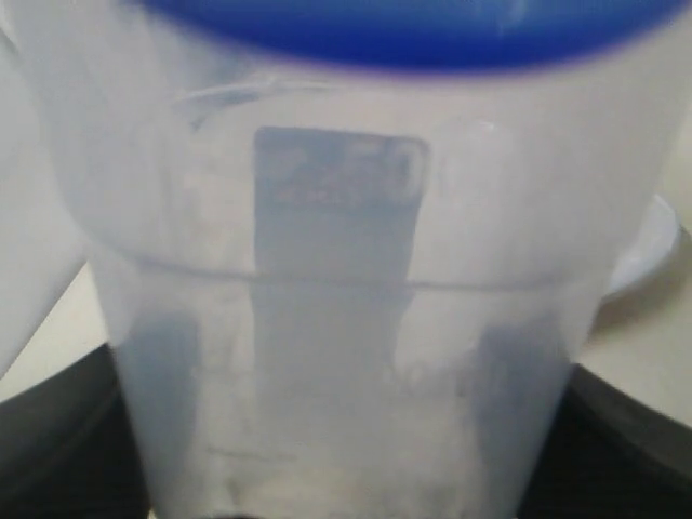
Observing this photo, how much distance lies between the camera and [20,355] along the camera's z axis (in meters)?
0.447

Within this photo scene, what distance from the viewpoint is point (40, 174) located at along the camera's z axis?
0.607m

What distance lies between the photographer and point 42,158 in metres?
0.620

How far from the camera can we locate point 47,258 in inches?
22.28

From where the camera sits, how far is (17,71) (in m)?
0.640

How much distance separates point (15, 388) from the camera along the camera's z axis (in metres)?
0.396

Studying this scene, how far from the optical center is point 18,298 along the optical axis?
0.517 m

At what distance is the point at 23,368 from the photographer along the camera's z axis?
1.383ft

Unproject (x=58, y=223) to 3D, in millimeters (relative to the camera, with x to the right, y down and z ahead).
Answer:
(-319, -14, 601)

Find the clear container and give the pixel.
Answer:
(346, 325)
